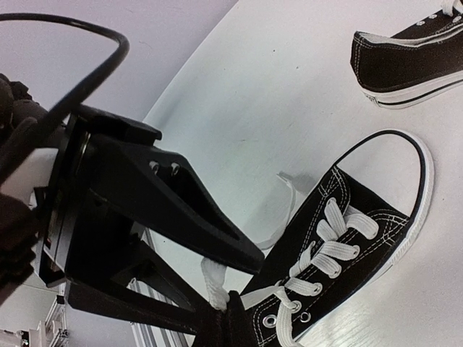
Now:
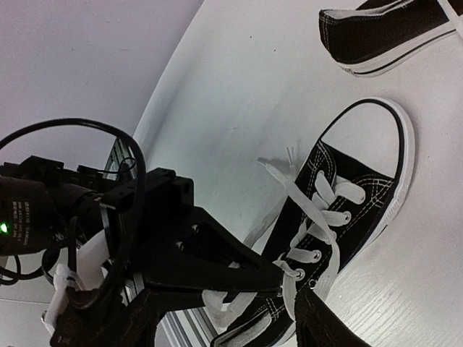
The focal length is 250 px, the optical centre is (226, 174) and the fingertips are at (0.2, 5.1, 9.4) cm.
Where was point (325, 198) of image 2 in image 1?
[334, 228]
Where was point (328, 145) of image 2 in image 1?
[344, 172]
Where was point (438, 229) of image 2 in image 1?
[443, 276]
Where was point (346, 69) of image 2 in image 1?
[371, 97]
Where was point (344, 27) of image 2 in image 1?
[377, 53]
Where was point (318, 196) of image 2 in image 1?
[327, 224]
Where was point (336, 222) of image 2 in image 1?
[343, 255]
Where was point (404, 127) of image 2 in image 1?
[426, 165]
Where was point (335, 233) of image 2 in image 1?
[340, 267]
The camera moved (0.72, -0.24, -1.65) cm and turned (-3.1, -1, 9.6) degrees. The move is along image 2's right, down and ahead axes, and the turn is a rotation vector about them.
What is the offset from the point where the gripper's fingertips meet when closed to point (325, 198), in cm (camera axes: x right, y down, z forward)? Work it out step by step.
In image 1: (334, 228)
Lens distortion: too large to triangulate
Depth ≈ 16.3 cm
Right of the camera ≈ 6.8 cm
Down from the camera ≈ 1.7 cm
From the fingertips = (right, down, depth) - fingertips = (6.8, 1.7, 16.3) - (0.2, 5.1, 9.4) = (6.6, -3.4, 6.9) cm
If I closed now, would that point be between the fingertips? no
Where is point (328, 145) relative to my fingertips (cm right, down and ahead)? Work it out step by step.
In image 1: (344, 172)
Lens distortion: too large to triangulate
Depth ≈ 18.0 cm
Right of the camera ≈ 7.9 cm
Down from the camera ≈ -2.2 cm
From the fingertips = (right, down, depth) - fingertips = (7.9, -2.2, 18.0) - (0.2, 5.1, 9.4) = (7.7, -7.3, 8.6) cm
If I closed now, would that point be between the fingertips? no
